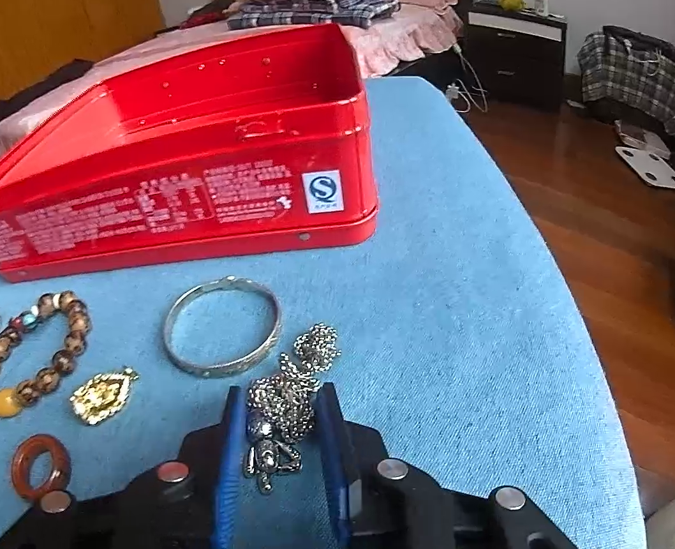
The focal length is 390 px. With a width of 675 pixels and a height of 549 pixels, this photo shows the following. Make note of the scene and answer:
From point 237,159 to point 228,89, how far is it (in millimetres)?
234

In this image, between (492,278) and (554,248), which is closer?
(492,278)

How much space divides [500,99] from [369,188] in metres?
1.911

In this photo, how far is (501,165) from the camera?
4.097 feet

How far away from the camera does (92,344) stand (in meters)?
0.151

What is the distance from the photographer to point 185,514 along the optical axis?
5.8 cm

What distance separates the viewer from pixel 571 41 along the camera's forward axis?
1.523 metres

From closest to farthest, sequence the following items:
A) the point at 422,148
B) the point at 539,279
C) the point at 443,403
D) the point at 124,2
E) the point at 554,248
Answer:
the point at 443,403 < the point at 539,279 < the point at 422,148 < the point at 554,248 < the point at 124,2

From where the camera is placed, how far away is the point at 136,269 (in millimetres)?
186

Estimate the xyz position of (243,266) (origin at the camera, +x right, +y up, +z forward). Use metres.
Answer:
(-0.044, 0.004, 0.179)

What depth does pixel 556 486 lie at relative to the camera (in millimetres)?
94

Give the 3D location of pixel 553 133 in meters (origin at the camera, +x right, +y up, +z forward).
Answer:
(0.954, 0.610, 1.441)

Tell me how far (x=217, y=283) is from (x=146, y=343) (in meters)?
0.041

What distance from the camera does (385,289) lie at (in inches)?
6.30

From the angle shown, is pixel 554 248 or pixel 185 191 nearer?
pixel 185 191

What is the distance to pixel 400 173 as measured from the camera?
229 mm

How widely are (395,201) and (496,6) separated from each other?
1.941 m

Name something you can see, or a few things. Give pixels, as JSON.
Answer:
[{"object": "bunched silver chain necklace", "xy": [286, 405]}, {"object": "silver bangle", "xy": [216, 366]}]
